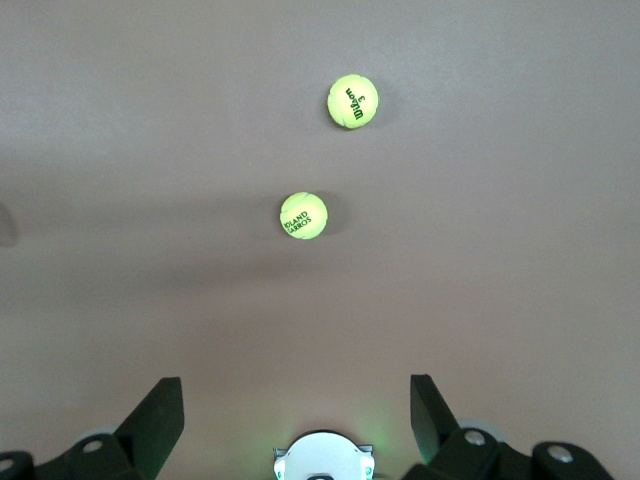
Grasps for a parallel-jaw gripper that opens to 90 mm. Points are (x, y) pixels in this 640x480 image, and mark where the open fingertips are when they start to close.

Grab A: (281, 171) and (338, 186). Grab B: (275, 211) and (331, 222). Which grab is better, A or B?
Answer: B

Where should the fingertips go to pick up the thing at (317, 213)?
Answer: [[275, 206], [332, 222]]

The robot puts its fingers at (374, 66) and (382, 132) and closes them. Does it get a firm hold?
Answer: No

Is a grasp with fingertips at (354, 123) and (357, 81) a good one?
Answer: No

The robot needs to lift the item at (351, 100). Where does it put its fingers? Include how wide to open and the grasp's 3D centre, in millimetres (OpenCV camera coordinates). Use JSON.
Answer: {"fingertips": [[327, 80], [376, 123]], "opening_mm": 87, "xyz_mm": [41, -190, 525]}

